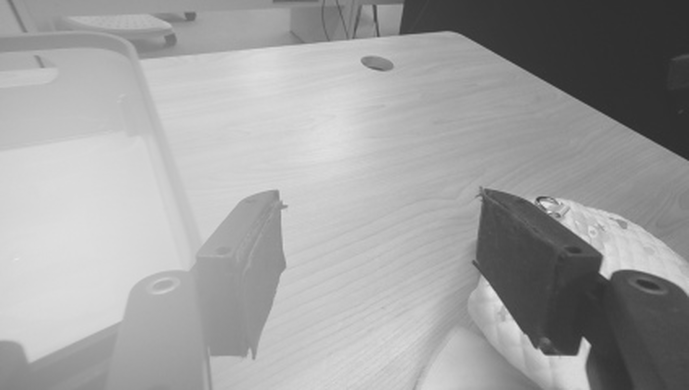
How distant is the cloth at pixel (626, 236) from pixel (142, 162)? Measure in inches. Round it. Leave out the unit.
15
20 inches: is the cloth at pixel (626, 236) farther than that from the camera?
No
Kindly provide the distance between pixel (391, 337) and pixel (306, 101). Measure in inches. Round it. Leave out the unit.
11
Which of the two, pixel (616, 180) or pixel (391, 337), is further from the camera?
pixel (616, 180)
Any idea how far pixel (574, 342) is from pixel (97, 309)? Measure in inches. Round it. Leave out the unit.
9
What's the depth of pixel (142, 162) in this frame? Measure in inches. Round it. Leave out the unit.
12
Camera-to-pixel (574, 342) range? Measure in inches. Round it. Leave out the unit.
3
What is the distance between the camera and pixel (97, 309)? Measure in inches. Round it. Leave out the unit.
8
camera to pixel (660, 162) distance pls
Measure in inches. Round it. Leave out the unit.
17
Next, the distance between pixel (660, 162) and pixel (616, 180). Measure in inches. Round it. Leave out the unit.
4
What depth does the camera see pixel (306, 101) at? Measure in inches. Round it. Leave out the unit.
16
